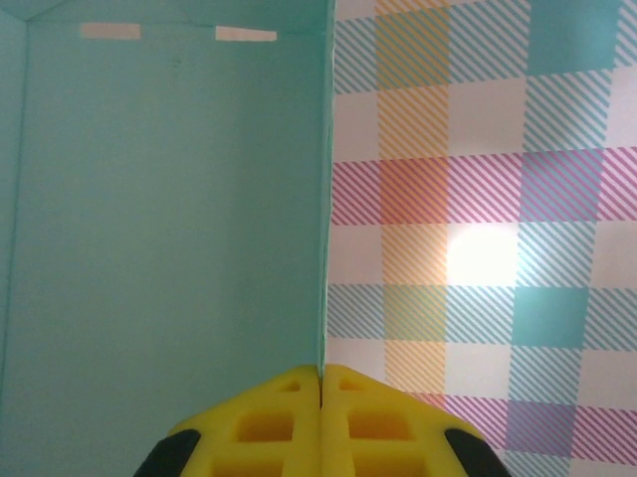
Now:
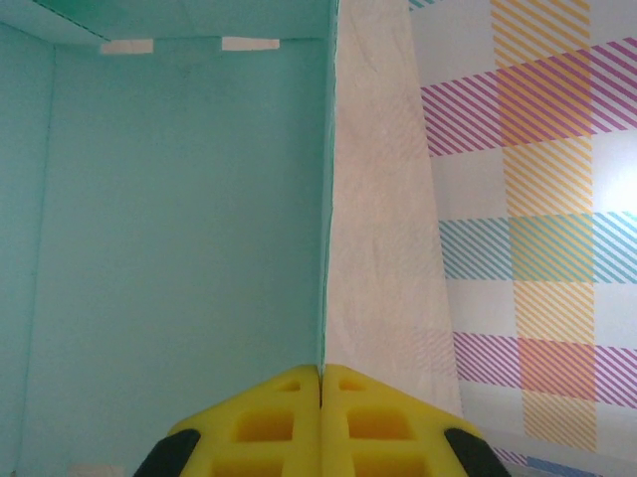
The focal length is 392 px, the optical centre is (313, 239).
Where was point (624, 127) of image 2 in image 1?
[469, 221]
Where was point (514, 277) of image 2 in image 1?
[385, 337]
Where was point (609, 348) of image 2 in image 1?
[454, 396]
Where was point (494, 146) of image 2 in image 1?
[374, 223]
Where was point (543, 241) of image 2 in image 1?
[410, 307]
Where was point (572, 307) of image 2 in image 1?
[429, 363]
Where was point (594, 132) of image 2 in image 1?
[449, 222]
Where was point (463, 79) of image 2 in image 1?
[352, 162]
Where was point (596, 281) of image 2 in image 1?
[447, 341]
